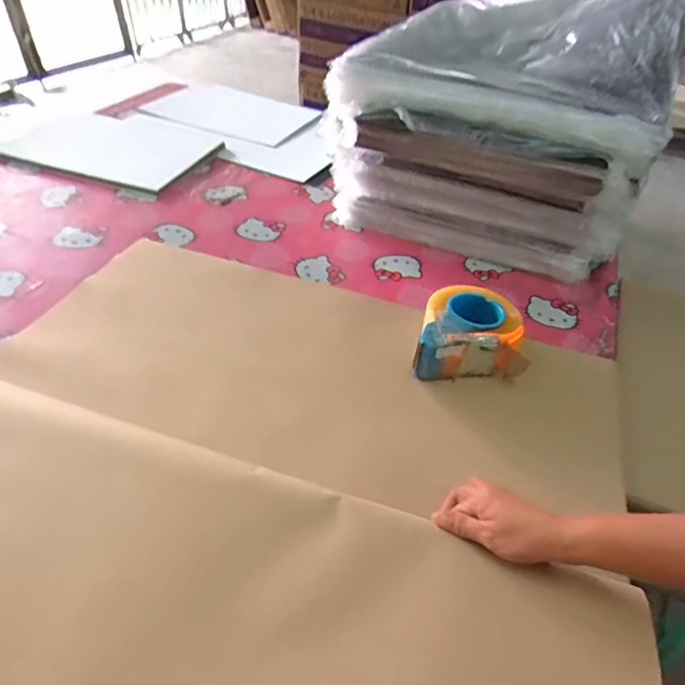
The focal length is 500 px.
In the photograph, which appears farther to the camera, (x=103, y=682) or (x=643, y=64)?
(x=643, y=64)

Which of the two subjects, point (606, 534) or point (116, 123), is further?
point (116, 123)

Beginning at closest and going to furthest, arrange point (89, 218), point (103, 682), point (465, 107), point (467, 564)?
point (103, 682)
point (467, 564)
point (465, 107)
point (89, 218)

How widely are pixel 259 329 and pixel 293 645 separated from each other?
40.2 centimetres

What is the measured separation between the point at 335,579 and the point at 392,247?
592 mm

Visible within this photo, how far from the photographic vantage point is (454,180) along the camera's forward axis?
0.815 meters

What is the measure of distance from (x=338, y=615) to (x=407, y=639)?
5.9 centimetres

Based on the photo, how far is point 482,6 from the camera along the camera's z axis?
0.935 metres

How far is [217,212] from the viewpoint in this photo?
3.105 feet

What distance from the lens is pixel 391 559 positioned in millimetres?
425

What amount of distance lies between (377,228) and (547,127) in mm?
314

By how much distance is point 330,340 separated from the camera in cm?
67.2

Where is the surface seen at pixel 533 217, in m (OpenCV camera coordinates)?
(0.303, -0.197, 0.795)

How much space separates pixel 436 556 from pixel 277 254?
576 mm

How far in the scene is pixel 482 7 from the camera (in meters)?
0.933

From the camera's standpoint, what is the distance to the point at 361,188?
890mm

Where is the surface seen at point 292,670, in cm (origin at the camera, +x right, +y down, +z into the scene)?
(-4.0, 26.0, 38.8)

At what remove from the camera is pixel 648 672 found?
0.360 m

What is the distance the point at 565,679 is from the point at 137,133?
1.239 m

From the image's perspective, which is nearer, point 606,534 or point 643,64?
point 606,534

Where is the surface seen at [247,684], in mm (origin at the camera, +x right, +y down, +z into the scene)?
(-73, 264, 380)

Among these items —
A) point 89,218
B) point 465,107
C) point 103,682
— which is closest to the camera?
point 103,682

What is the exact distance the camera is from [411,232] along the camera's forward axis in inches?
35.21
